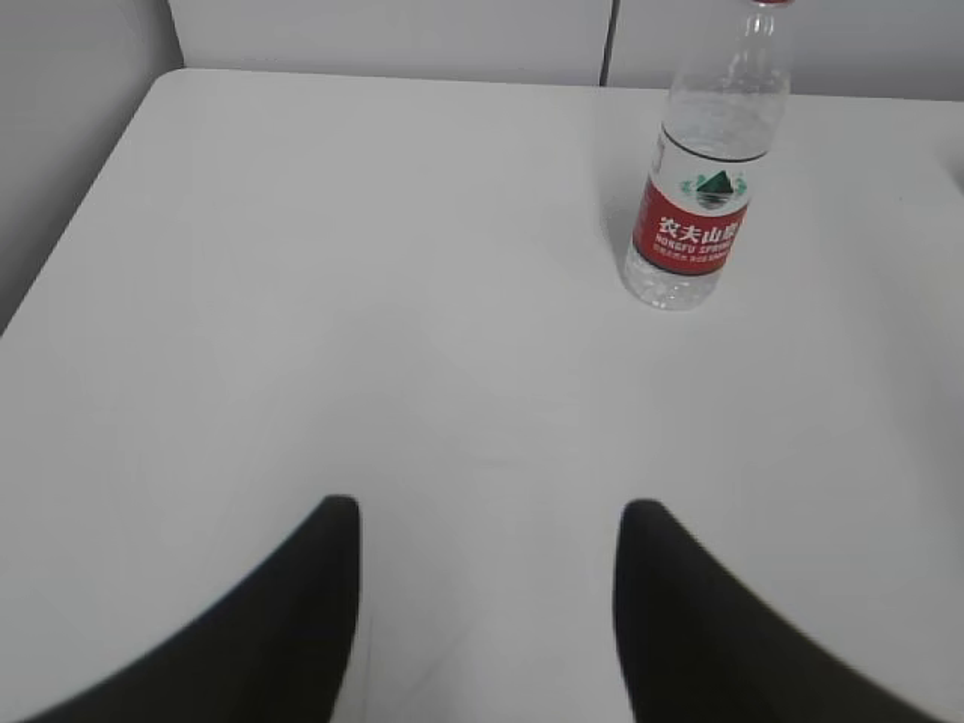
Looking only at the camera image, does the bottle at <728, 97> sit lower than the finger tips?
Nope
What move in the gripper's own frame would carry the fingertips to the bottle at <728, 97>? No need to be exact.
13 cm to the right, 5 cm up and 31 cm forward
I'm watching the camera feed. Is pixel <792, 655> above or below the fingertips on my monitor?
Below
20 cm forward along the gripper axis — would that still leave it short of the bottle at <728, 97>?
Yep
